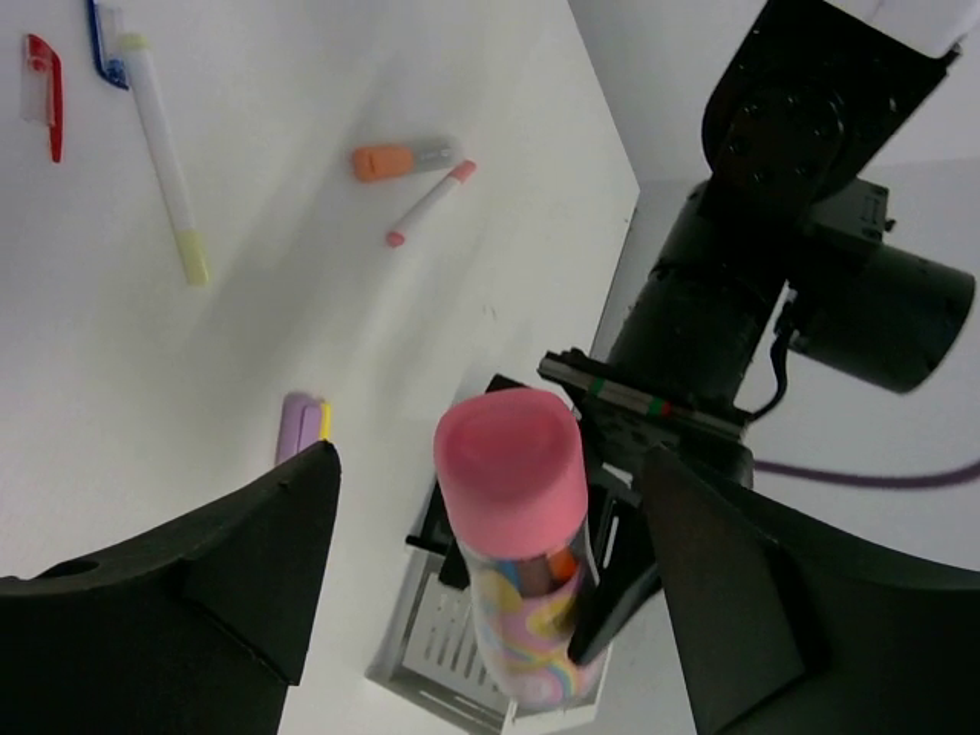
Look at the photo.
The lateral offset of the red-capped white marker at (457, 176) from the gripper fingertips is 3 centimetres left.
The off-center distance of the blue pen at (111, 68) from the gripper centerline is 18 centimetres left.
